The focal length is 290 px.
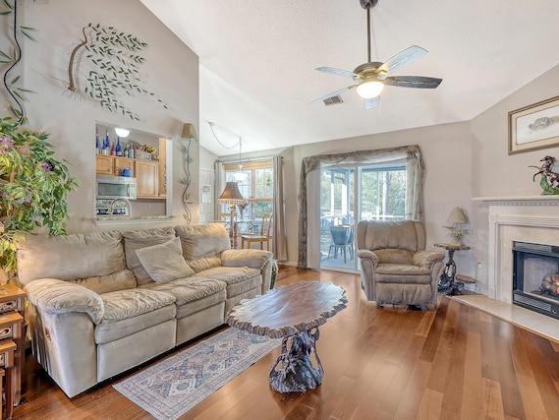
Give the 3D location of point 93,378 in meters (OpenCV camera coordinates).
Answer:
(-1.23, 1.12, 1.92)

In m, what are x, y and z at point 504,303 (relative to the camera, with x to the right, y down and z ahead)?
(2.78, 1.15, 3.53)

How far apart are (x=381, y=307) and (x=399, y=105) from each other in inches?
108

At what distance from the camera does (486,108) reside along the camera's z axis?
3.80 metres

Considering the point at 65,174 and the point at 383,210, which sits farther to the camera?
the point at 383,210

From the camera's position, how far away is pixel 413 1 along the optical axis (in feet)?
8.17

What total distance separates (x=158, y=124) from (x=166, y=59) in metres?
0.83

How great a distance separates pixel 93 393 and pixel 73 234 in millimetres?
1395

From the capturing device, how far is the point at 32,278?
2.19 meters

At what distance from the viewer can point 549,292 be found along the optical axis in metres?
3.23

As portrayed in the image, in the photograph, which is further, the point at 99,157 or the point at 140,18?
the point at 99,157

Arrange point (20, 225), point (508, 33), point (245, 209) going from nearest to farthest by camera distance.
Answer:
point (20, 225)
point (508, 33)
point (245, 209)

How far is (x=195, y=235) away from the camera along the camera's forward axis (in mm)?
3464

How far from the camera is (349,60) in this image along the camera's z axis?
329 cm

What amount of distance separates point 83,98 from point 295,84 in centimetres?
245

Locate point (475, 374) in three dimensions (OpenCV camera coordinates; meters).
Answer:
(1.45, 1.21, 2.10)

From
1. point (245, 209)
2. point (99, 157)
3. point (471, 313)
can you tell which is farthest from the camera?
point (245, 209)

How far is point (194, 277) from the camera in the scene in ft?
9.63

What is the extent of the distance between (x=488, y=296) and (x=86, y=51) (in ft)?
18.0

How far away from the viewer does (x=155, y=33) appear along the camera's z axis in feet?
11.3

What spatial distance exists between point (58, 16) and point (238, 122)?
2923 millimetres

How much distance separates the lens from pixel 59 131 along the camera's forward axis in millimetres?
2652

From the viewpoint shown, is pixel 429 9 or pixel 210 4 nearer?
pixel 429 9
